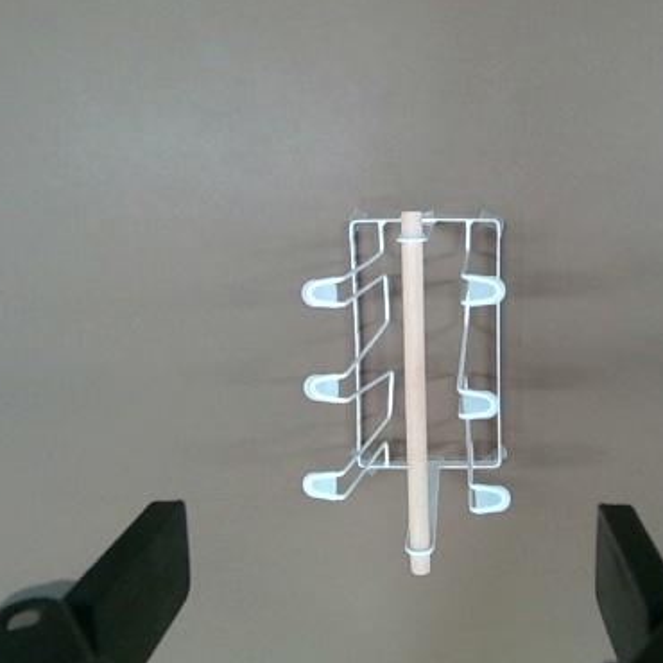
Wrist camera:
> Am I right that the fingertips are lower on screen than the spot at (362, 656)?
No
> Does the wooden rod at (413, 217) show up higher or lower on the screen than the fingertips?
Higher
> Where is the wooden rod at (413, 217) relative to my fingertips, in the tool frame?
Left 0.5 centimeters, up 7.9 centimeters and forward 28.7 centimeters
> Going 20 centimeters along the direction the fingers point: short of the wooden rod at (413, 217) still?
Yes
